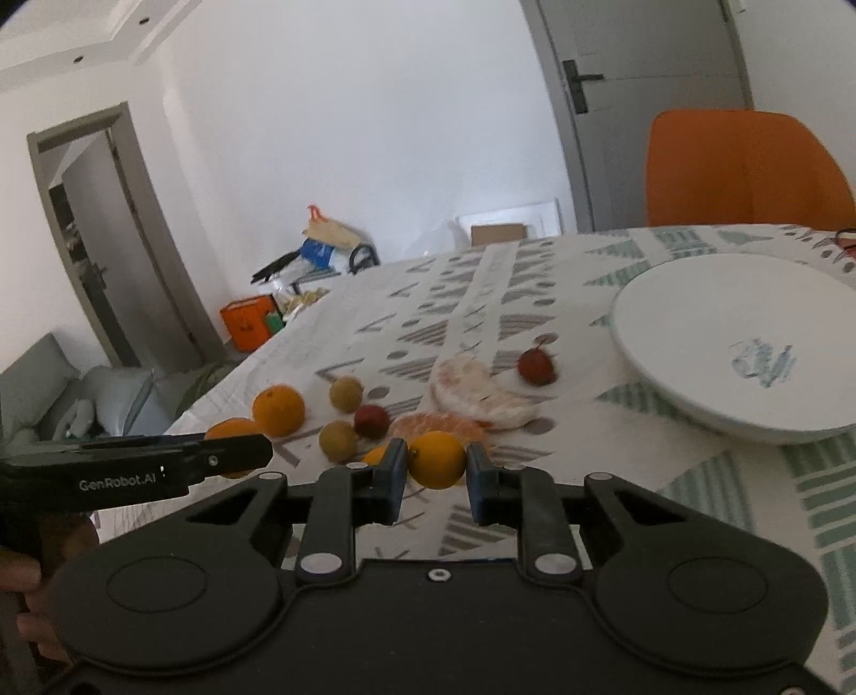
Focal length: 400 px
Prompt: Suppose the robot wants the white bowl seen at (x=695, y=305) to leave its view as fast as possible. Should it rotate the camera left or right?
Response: Left

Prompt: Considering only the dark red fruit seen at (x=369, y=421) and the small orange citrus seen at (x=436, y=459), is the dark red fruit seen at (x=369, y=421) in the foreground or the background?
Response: The background

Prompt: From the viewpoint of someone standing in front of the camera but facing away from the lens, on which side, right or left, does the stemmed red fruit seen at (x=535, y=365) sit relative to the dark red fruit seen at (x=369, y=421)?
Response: Right

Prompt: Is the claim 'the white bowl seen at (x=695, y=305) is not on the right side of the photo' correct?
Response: No

